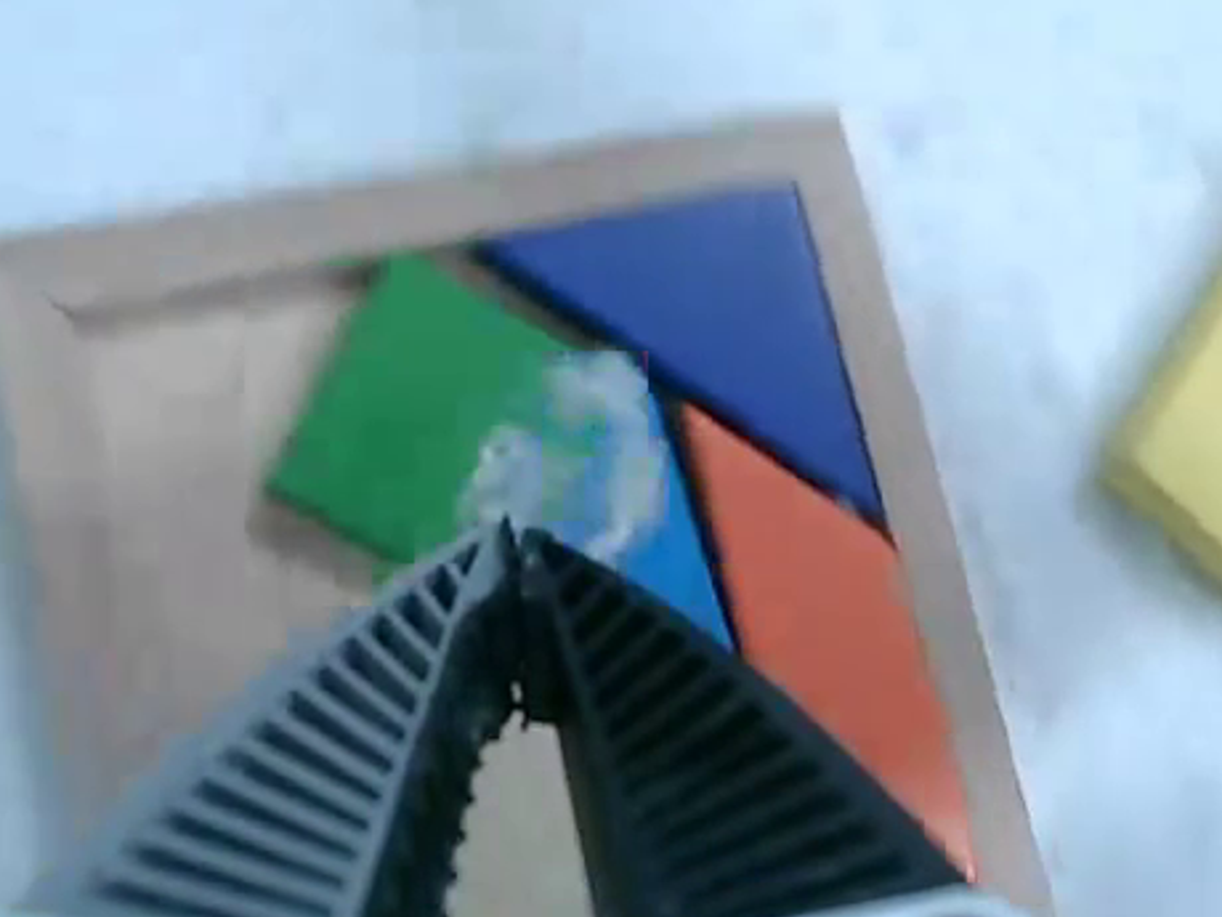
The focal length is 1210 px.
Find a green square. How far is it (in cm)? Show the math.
Location: (413, 410)
Edge pixels: (351, 535), (483, 298)
Apparent size = sqrt((483 - 351)^2 + (535 - 298)^2) = 271 px
Real size: about 3.3 cm
Depth = focal length * real size / apparent size = 1210 * 3.3 / 271 = 14.7 cm
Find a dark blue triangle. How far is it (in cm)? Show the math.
Location: (705, 312)
Edge pixels: (676, 397), (806, 212)
Apparent size = sqrt((806 - 676)^2 + (397 - 212)^2) = 226 px
Real size: about 3.1 cm
Depth = focal length * real size / apparent size = 1210 * 3.1 / 226 = 16.6 cm
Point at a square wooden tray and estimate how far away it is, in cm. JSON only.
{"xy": [14, 283], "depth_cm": 14.2}
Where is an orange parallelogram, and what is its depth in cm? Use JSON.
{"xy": [830, 644], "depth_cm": 15.3}
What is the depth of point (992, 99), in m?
0.17
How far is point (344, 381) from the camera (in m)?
0.15
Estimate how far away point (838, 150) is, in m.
0.17
